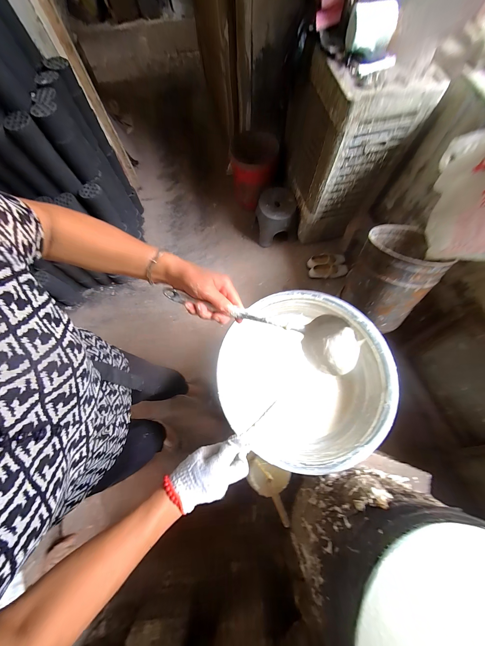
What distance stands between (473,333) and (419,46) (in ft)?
3.693

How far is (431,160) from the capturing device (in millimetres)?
1093

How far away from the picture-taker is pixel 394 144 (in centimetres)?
103.4

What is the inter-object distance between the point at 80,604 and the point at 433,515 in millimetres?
559

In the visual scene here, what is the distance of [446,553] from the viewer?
1.260ft

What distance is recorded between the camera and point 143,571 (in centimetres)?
105.2

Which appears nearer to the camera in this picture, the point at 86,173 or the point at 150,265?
the point at 150,265

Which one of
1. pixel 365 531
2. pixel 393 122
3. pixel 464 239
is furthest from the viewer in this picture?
pixel 393 122

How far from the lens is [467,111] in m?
0.905

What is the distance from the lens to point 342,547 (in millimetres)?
458

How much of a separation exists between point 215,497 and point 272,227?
1472mm

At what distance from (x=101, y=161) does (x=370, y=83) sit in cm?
132.5

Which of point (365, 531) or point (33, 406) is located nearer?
point (33, 406)

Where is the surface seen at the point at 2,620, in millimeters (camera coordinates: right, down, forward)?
(-260, 322, 246)

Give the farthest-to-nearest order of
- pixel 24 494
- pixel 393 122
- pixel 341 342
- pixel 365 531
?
pixel 393 122, pixel 365 531, pixel 341 342, pixel 24 494

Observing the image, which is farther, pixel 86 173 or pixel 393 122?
pixel 86 173

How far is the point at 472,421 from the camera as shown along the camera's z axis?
1.049 m

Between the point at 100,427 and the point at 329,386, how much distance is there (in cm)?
70.4

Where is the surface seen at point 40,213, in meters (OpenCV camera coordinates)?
(-0.278, -0.151, 0.314)

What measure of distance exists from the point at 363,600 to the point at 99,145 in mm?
2012

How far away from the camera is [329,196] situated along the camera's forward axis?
4.057 feet

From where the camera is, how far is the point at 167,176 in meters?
2.051

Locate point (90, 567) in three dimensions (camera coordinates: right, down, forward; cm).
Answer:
(-19.7, 31.7, 29.4)
